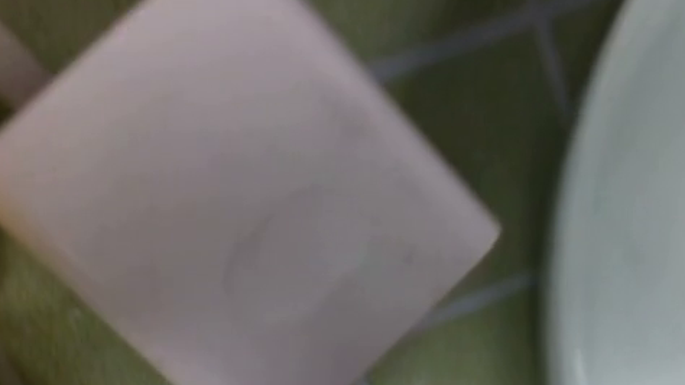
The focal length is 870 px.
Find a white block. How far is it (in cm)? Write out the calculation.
Pixel: (221, 183)
Endpoints: (93, 46), (377, 357)
Size in pixels = √((377 - 93)² + (357 - 46)²) = 421 px
Real size ≈ 5.6 cm
Distance = focal length · real size / size in pixels = 870 · 5.6 / 421 = 11.6 cm
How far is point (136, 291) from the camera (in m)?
0.115
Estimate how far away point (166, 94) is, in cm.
11.3
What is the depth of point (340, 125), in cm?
11.8
